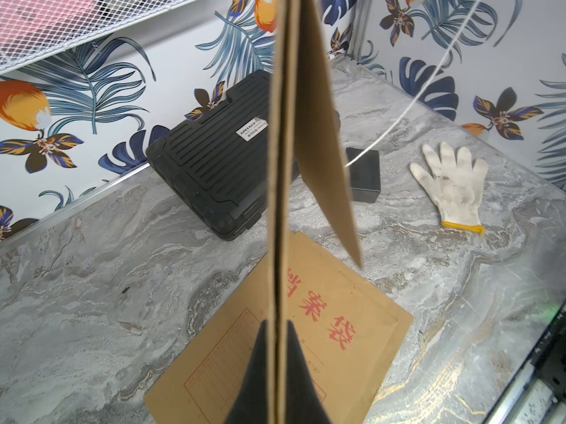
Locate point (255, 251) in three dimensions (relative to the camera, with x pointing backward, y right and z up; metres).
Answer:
(-0.465, -0.054, -0.070)

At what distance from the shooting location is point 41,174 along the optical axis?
470mm

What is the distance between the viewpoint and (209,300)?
1.398 feet

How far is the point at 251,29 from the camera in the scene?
531mm

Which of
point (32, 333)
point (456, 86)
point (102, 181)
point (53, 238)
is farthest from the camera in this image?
point (456, 86)

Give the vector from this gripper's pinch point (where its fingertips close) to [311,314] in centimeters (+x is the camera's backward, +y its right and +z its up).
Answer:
(-31.3, 4.9, -11.5)

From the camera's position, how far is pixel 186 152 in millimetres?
481

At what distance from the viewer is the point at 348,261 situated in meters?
0.450

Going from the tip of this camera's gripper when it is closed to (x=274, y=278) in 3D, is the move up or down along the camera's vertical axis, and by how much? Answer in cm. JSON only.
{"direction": "up", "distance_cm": 2.7}

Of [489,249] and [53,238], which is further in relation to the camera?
[53,238]

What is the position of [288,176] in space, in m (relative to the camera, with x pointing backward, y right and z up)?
(-0.063, 0.001, 0.009)

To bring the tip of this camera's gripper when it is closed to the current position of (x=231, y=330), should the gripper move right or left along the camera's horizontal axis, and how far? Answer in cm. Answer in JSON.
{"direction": "left", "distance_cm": 8.5}

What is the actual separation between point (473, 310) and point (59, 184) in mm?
836

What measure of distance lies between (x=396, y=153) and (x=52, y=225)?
2.562 ft

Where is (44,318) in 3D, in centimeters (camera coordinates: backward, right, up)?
(-41.9, -41.9, -17.6)

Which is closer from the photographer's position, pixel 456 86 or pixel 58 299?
pixel 58 299

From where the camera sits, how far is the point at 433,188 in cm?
51.1

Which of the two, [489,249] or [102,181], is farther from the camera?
[102,181]

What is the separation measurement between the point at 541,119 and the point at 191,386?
0.830 metres

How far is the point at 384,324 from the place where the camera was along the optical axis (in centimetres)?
40.1

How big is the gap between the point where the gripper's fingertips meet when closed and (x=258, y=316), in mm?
337

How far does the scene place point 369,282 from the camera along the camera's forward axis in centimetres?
43.3

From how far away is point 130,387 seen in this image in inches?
14.65

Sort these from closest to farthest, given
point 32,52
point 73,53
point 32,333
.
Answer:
point 32,52, point 73,53, point 32,333

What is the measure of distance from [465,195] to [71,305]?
0.784m

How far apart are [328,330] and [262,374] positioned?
36.6cm

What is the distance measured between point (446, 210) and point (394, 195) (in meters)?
0.100
